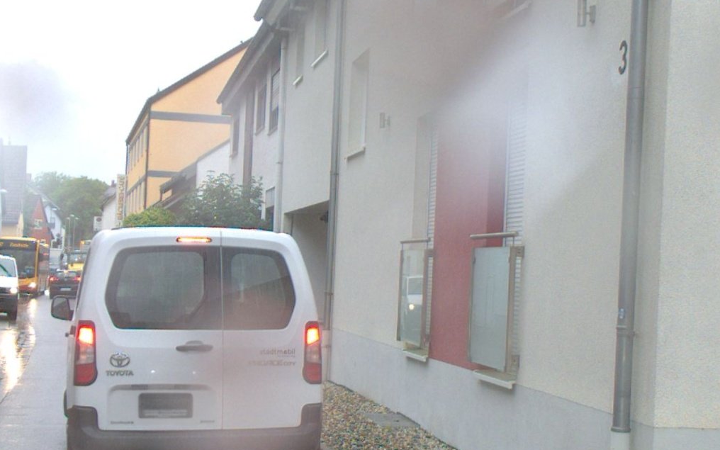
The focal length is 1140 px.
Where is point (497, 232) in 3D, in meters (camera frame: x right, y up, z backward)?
(1.14, -0.07, -9.54)

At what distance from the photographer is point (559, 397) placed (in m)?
8.21

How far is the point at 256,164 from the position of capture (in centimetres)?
2796

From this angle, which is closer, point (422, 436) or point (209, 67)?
point (422, 436)

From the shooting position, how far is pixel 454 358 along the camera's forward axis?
1080 cm

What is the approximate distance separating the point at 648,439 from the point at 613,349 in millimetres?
716

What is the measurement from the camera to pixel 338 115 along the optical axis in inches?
659

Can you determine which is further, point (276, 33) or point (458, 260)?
point (276, 33)

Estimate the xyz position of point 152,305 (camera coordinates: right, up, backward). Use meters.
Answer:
(-1.37, -0.51, -7.51)

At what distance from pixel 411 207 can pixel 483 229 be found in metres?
2.58

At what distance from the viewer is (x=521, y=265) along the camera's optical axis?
803 centimetres

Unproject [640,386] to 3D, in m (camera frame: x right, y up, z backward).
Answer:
(1.66, -0.91, -6.81)

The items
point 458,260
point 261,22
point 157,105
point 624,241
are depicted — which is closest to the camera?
point 624,241

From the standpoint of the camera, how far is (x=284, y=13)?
2196cm

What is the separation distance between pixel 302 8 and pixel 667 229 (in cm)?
1391

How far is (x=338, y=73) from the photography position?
664 inches

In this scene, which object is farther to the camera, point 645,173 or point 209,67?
point 209,67

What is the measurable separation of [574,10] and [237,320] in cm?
322

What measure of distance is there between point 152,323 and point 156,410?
55 cm

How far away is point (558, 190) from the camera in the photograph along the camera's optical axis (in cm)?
841

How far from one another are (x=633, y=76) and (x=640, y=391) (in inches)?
73.8

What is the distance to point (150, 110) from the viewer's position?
56.5 meters

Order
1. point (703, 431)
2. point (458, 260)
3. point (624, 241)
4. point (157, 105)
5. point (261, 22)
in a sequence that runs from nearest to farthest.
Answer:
point (703, 431) < point (624, 241) < point (458, 260) < point (261, 22) < point (157, 105)
